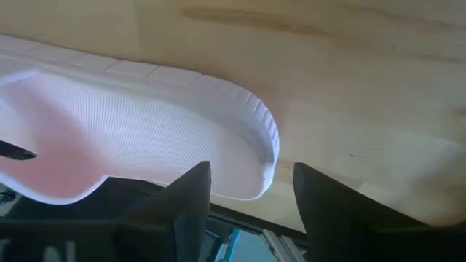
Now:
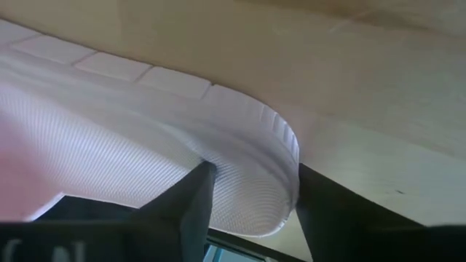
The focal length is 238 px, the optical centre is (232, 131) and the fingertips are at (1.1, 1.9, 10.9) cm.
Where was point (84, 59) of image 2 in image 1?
[112, 66]
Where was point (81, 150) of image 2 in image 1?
[119, 139]
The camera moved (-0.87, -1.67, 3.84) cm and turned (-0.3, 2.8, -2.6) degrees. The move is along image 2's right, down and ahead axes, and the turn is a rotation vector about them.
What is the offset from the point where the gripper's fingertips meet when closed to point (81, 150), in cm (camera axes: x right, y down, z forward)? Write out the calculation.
In image 1: (119, 139)
Lens distortion: small
With the camera's turn undone = (119, 139) rotated by (0.3, -2.8, 2.6) degrees = (104, 132)
Parallax in x = 104 - 81 = 23 px
Pixels from centre = 104 - 232 = -128 px
Depth = (focal length × move right - pixels from centre × move ahead) / parallax = (238 × (-0.87) - (-128) × 3.84) / 23 = (-207.06 - (-491.52)) / 23 = 284.46 / 23 = 12.4 cm
Right of the camera = (x - centre x) × depth / focal length = (81 - 232) × 12.4 / 238 = -7.9 cm
Down from the camera = (y - centre y) × depth / focal length = (150 - 131) × 12.4 / 238 = 1.0 cm
Offset = (right, down, depth) - fingertips = (-7.9, 1.0, 12.4) - (1.1, 1.9, 10.9) = (-9.0, -0.9, 1.5) cm
Between the fingers? no
